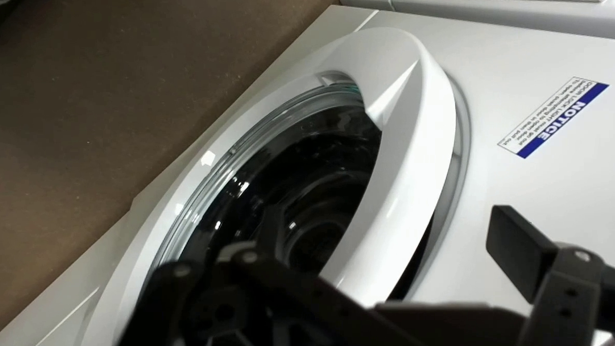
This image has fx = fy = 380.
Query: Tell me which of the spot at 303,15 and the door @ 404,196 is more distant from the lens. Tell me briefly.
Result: I think the spot at 303,15.
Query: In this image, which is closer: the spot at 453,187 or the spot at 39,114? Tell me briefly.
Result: The spot at 453,187, I think.
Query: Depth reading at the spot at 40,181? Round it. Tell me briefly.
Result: Somewhere near 83 centimeters.
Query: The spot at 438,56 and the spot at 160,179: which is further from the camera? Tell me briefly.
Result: The spot at 160,179 is the farther one.
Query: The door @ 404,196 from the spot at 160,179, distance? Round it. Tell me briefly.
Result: I'd say 72 centimeters.
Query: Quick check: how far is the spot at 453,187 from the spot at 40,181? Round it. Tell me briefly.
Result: roughly 87 centimeters
